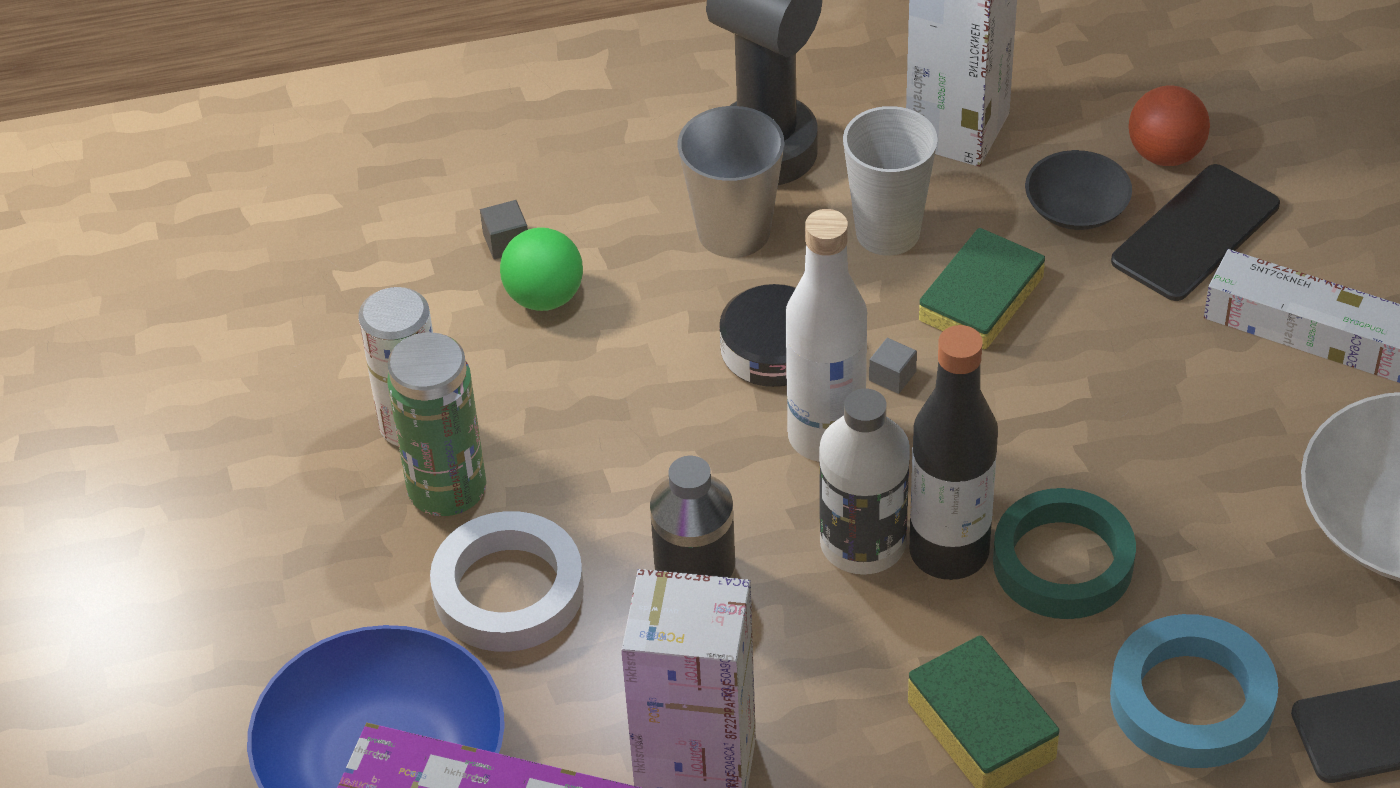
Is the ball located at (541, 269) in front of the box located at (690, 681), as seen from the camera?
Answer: no
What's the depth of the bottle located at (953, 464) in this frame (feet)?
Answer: 6.5 feet
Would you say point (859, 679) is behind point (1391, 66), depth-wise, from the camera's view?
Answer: no
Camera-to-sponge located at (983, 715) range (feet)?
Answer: 6.4 feet
